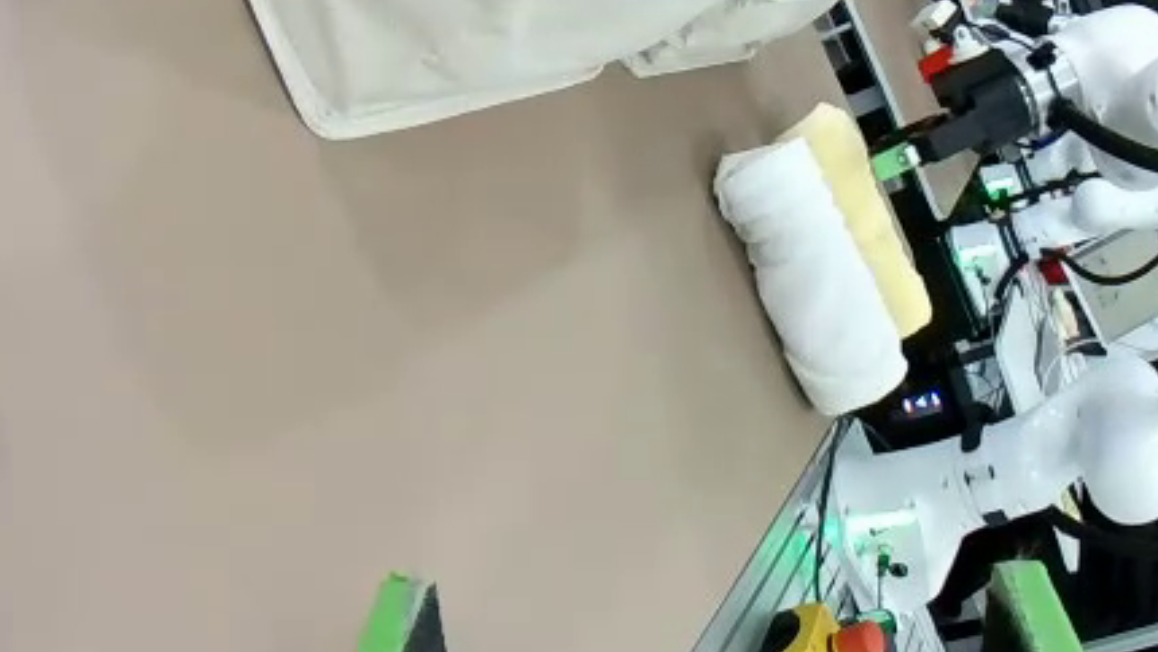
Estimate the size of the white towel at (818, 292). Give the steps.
Real size ~ 20.5 cm
Edges: (756, 152), (867, 403)
Size in pixels = sqrt((867 - 756)**2 + (403 - 152)**2) = 274 px
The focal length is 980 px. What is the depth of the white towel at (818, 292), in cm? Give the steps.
Depth = focal length * real size / size in pixels = 980 * 20.5 / 274 = 73.3 cm
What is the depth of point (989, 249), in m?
2.050
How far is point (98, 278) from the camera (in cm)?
27.9
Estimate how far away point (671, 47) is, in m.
0.667
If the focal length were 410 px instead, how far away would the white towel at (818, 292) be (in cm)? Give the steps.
Depth = focal length * real size / size in pixels = 410 * 20.5 / 274 = 30.7 cm
